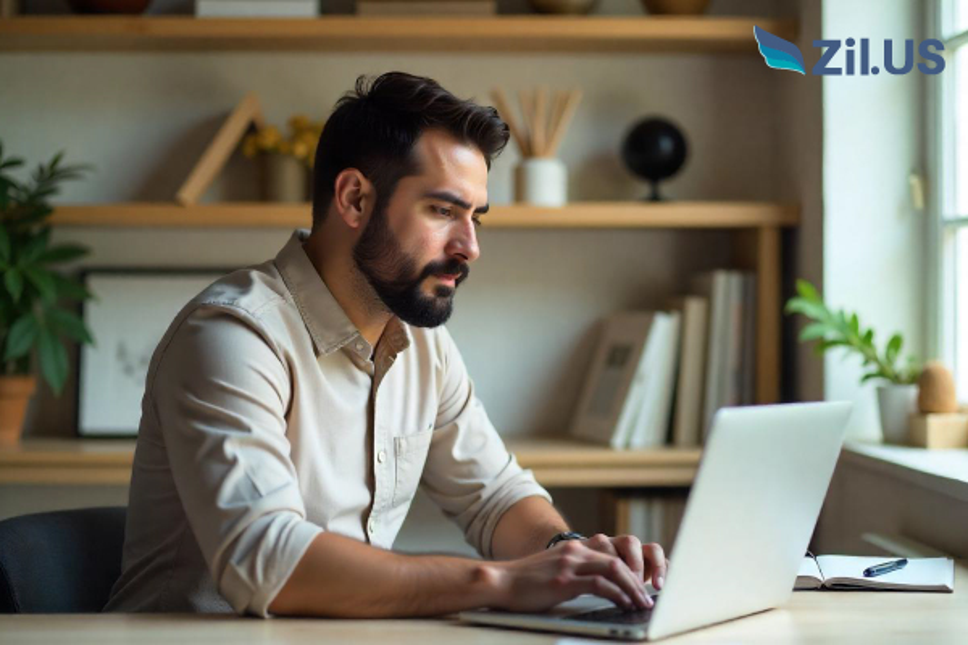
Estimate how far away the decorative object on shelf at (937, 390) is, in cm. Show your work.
Opposite edges: (937, 361), (937, 414)
Physical size ~ 10.2 cm
Size in pixels = 414 - 361 = 53 px
Focal length ~ 1170 px
Depth = focal length * physical size / size in pixels = 1170 * 10.2 / 53 = 225.2 cm
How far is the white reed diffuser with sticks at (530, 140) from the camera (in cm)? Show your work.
Opposite edges: (536, 88), (535, 206)
Physical size ~ 27.7 cm
Size in pixels = sqrt((536 - 535)**2 + (206 - 88)**2) = 118 px
Depth = focal length * physical size / size in pixels = 1170 * 27.7 / 118 = 274.7 cm
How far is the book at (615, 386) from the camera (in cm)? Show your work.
Opposite edges: (632, 312), (589, 442)
Physical size ~ 32.9 cm
Size in pixels = sqrt((632 - 589)**2 + (442 - 312)**2) = 137 px
Depth = focal length * physical size / size in pixels = 1170 * 32.9 / 137 = 281.0 cm
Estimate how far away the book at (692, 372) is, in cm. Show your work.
Opposite edges: (691, 294), (689, 448)
Physical size ~ 36.2 cm
Size in pixels = sqrt((691 - 689)**2 + (448 - 294)**2) = 154 px
Depth = focal length * physical size / size in pixels = 1170 * 36.2 / 154 = 275.0 cm
